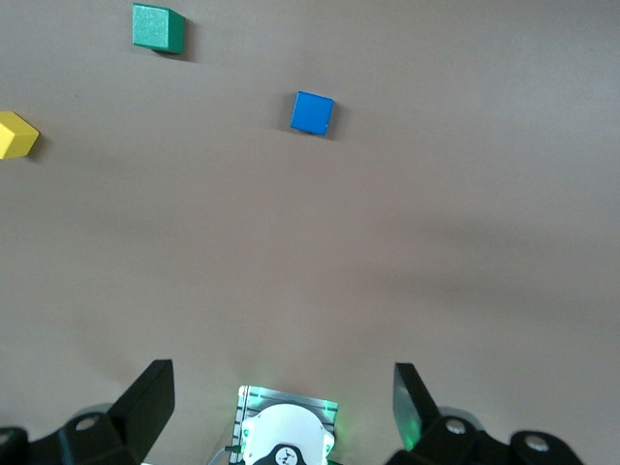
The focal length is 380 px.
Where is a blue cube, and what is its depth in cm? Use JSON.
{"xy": [312, 113], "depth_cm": 51.1}
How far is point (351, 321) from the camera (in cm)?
67.3
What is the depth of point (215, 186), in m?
0.60
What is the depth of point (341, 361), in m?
0.70
